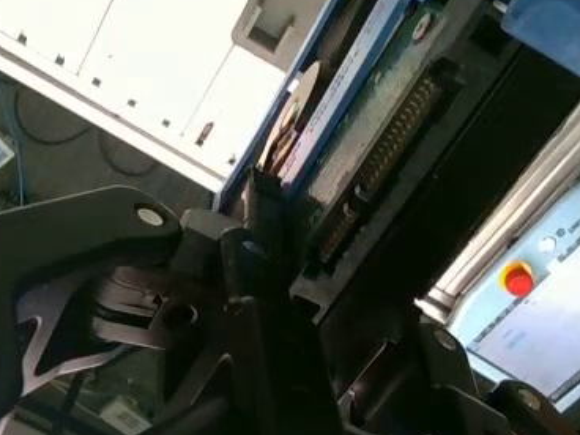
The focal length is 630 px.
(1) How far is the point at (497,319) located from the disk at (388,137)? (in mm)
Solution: Approximately 663 mm.
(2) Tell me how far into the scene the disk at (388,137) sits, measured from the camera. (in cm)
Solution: Approximately 11.7 cm.
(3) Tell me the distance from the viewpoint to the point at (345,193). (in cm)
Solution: Approximately 12.3 cm.
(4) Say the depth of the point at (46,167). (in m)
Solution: Approximately 1.570 m.
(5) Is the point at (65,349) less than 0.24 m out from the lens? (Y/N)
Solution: Y.
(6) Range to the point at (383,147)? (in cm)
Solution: Approximately 11.8 cm.
